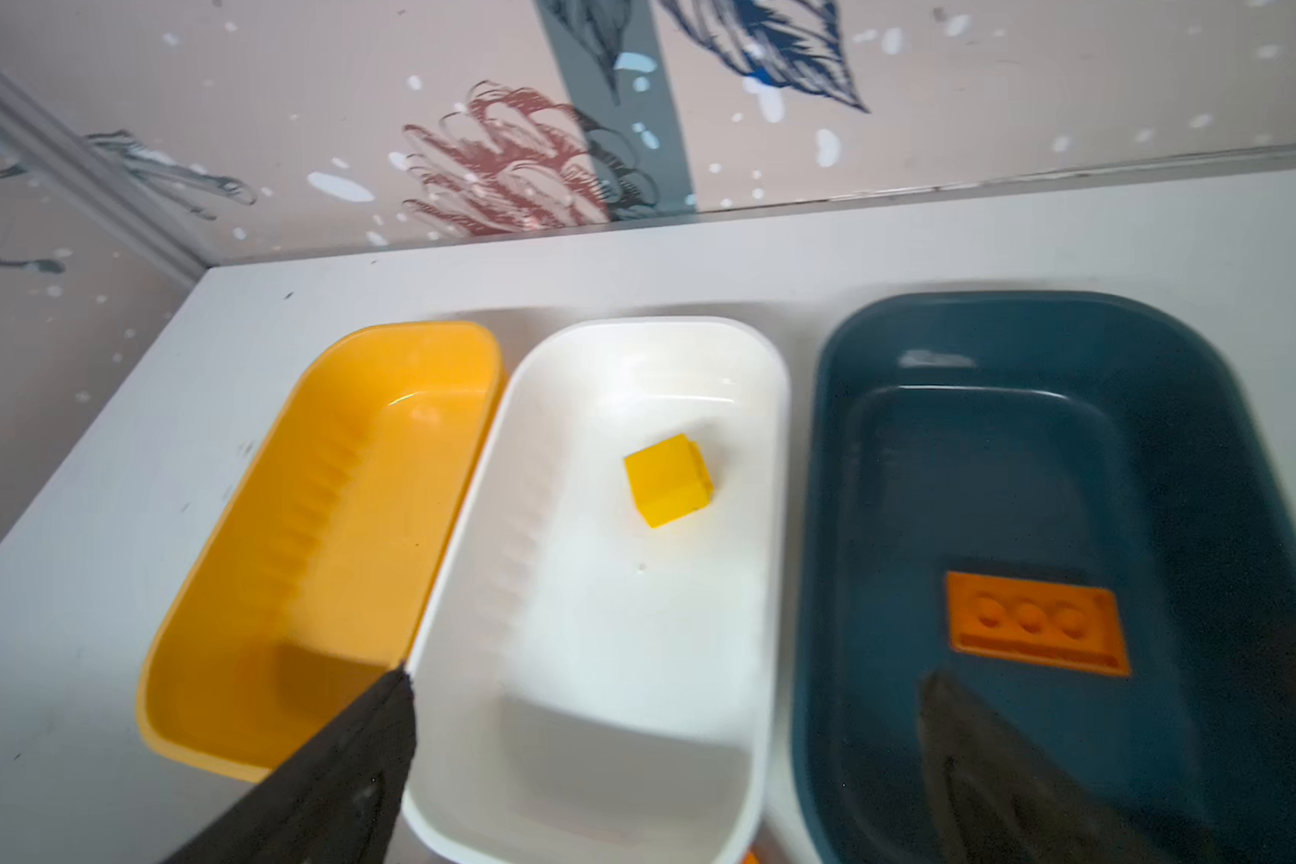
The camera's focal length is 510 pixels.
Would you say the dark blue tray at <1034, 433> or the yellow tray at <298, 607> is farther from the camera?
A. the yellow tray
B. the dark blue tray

A

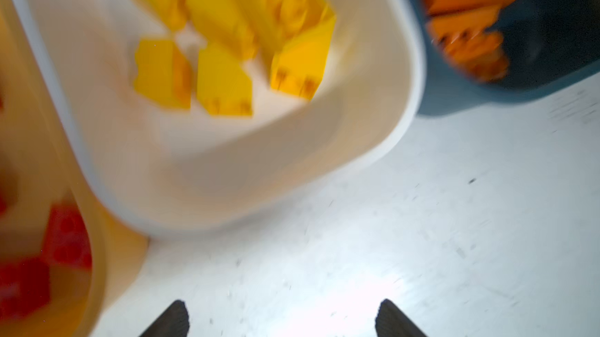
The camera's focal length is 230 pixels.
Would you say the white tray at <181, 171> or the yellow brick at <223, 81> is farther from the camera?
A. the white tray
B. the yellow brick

A

